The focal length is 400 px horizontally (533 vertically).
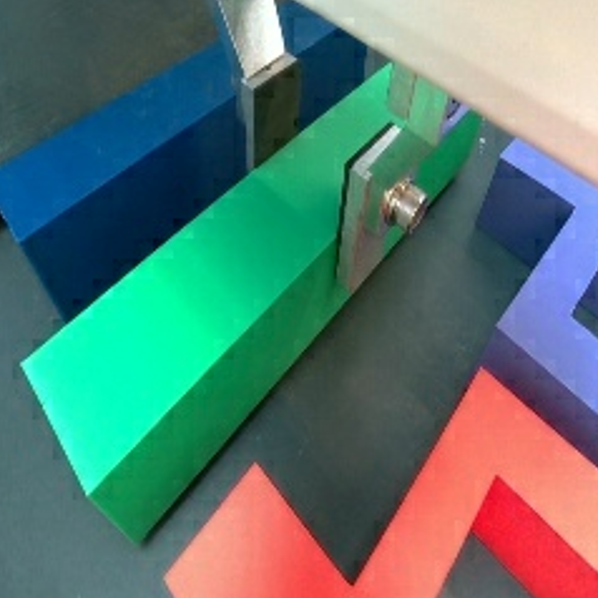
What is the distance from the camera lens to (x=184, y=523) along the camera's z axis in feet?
0.409

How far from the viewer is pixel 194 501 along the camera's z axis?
0.128 metres

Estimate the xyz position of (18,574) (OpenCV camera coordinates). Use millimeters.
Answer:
(-86, 63, 116)

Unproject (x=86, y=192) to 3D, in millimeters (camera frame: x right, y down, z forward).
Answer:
(-79, -30, 144)

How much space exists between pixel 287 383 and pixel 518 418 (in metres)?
0.076

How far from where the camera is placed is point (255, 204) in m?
0.145

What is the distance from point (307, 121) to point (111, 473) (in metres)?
0.176

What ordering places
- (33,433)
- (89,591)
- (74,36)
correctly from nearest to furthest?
(89,591) < (33,433) < (74,36)

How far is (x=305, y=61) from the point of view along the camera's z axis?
0.202 m

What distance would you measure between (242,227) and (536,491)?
106 millimetres

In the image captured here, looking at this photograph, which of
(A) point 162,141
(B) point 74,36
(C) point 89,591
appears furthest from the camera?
(B) point 74,36

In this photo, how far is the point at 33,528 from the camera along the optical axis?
122 millimetres

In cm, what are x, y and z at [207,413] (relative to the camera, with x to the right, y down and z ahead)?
(-2.9, 2.7, 12.5)

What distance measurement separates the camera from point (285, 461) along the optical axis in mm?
135

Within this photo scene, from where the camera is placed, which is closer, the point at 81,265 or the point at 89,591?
the point at 89,591

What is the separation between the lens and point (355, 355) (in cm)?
15.6

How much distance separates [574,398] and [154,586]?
0.132 meters

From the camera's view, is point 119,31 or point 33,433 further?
point 119,31

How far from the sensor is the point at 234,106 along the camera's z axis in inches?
7.07

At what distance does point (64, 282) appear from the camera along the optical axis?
0.151 metres

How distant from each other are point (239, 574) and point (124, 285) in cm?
7.6

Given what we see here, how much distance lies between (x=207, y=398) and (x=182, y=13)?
188 millimetres
